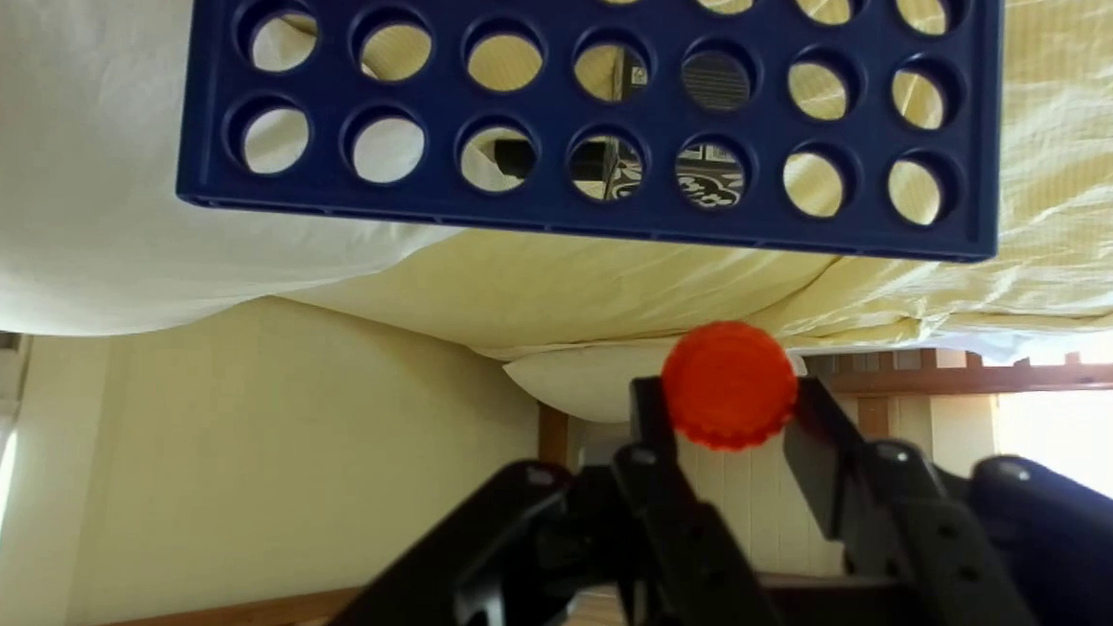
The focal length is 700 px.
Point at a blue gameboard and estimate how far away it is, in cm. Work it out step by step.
Pixel: (662, 116)
Opposite edges: (184, 101), (1000, 123)
Span in the image = √((1000 - 184)² + (123 - 101)²) = 816 px
Actual span ≈ 26.3 cm
Depth = focal length × actual span / span in the image = 700 × 26.3 / 816 = 22.6 cm
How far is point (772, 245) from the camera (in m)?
0.241
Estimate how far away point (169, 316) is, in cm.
66.4
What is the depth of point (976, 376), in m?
1.535
